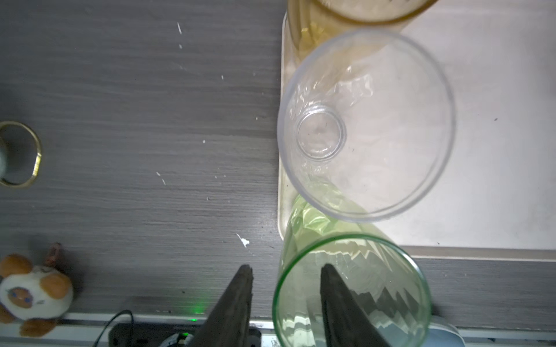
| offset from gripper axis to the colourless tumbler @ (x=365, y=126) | 96 mm to the right / 26 mm up |
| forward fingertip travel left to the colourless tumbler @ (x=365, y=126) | 159 mm |
